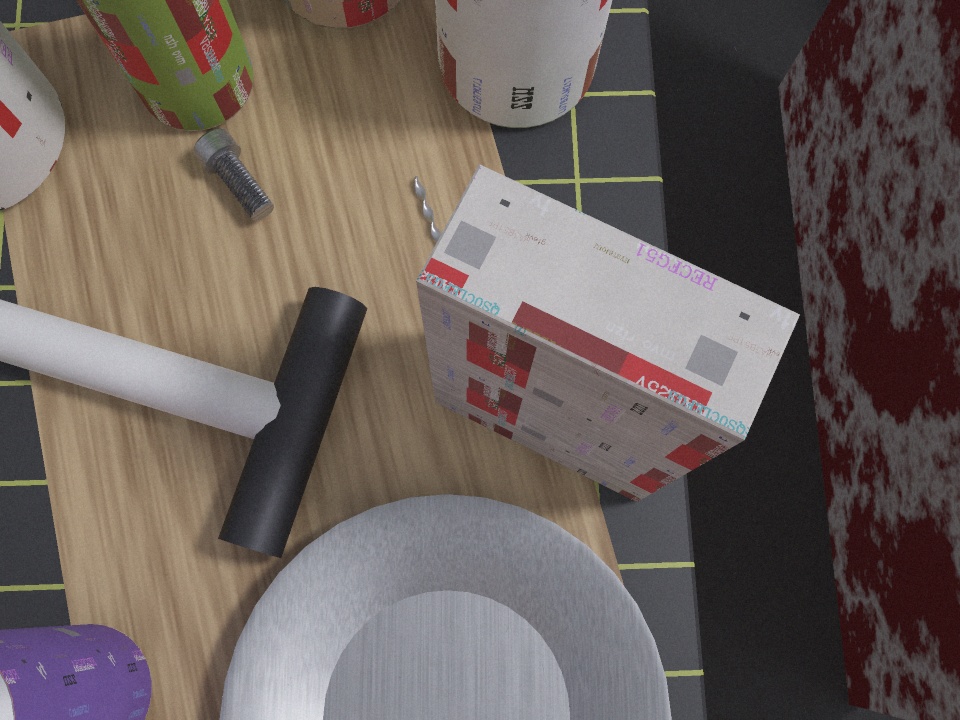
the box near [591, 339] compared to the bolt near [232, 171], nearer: the box
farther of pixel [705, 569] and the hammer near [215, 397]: pixel [705, 569]
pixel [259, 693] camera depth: 0.391m
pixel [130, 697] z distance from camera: 0.374m
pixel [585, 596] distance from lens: 0.401m
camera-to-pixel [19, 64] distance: 0.410m
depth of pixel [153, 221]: 0.451m
